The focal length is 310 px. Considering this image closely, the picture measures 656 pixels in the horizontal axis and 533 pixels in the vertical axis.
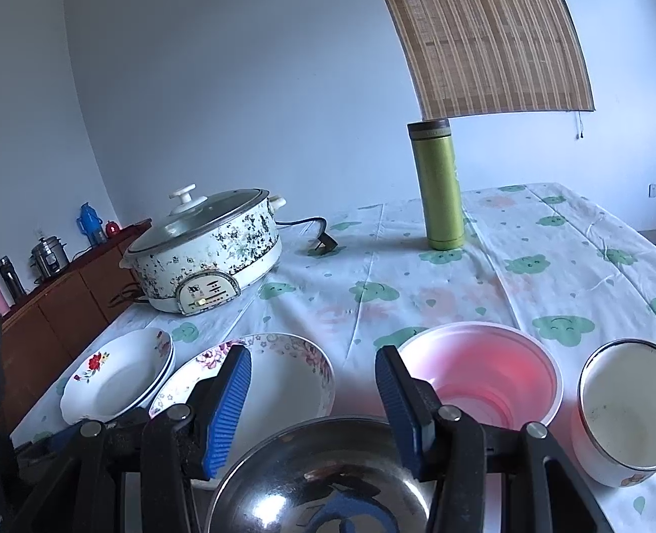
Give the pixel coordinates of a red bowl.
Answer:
(483, 374)

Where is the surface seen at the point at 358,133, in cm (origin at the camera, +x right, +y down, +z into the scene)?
(17.8, -75.6, 164.6)

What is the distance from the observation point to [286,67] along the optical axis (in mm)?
1523

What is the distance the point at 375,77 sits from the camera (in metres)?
1.471

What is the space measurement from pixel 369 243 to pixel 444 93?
4.733 ft

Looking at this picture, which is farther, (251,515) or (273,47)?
(273,47)

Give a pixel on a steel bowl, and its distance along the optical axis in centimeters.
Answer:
[322, 500], 13.8 centimeters

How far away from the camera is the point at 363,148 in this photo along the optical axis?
1.683 meters

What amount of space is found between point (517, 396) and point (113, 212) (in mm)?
3009

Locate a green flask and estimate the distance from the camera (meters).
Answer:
(437, 187), 0.402 meters

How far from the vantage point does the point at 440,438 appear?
0.070m

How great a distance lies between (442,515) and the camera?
43mm

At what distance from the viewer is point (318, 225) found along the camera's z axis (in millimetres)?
684

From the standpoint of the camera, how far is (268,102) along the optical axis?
1.647m

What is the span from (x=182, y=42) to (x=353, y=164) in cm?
146.3

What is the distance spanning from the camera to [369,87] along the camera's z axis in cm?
150.3

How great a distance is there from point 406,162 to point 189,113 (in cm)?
145.0

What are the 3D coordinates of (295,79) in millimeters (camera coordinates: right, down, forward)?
(-172, -1086, 1552)

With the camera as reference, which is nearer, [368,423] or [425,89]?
[368,423]

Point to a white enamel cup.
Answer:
(635, 403)
